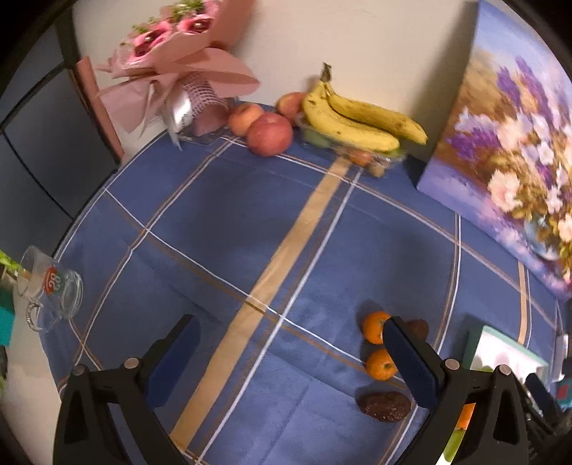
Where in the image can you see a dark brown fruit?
(418, 327)

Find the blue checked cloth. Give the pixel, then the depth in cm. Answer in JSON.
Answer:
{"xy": [228, 221], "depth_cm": 29.0}

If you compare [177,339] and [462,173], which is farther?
[462,173]

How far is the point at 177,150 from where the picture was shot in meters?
0.37

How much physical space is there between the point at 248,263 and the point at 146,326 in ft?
0.53

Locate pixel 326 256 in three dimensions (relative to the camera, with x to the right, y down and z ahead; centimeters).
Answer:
(4.5, 0.6, 26.8)

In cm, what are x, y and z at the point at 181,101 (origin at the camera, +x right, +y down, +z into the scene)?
(-15.8, -22.0, 23.9)

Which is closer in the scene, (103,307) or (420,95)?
(103,307)

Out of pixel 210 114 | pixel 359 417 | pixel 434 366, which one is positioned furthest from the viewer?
pixel 210 114

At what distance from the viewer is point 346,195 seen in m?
0.31

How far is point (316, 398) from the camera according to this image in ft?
0.64

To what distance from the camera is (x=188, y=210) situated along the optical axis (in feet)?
0.98

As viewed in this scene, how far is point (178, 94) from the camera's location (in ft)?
0.76

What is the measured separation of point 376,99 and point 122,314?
53.9cm

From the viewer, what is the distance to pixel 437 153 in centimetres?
26.6

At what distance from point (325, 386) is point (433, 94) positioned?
471 millimetres

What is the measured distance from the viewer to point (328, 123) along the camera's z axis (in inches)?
11.84

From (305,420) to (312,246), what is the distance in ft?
0.68

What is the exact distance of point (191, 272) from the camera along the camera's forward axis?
0.26 metres
